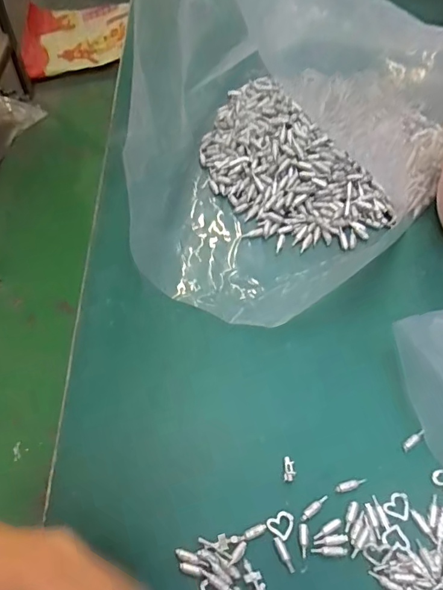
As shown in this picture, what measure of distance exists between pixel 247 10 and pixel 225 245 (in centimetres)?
17.3

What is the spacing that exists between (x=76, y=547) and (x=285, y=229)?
293 millimetres

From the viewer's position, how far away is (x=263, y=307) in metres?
0.35

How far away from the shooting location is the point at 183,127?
1.352 feet

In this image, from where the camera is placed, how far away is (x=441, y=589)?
10.16 inches

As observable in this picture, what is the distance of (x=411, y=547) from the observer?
0.895 ft

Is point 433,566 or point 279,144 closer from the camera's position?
point 433,566

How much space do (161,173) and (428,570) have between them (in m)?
0.33

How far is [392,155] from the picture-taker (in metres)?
0.45

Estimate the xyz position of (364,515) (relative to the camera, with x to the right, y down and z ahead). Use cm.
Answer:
(8.4, 13.5, 28.0)

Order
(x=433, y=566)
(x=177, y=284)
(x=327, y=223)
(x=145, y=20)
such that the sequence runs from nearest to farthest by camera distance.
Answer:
(x=433, y=566), (x=145, y=20), (x=177, y=284), (x=327, y=223)

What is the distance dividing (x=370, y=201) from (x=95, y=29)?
1596 mm

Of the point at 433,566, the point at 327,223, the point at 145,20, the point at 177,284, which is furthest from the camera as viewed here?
the point at 327,223

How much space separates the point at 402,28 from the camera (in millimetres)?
493

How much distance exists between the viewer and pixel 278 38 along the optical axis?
441mm

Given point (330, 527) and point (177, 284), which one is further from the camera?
point (177, 284)

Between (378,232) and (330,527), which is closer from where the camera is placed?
(330,527)

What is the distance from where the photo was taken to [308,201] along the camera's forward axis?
0.41 meters

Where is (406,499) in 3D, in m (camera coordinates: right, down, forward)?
(0.111, 0.127, 0.289)

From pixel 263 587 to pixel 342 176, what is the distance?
1.054 ft

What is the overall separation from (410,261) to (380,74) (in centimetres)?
23.3

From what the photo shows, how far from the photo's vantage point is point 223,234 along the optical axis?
401 mm

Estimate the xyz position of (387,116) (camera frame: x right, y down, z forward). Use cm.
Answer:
(14.8, -16.0, 48.1)
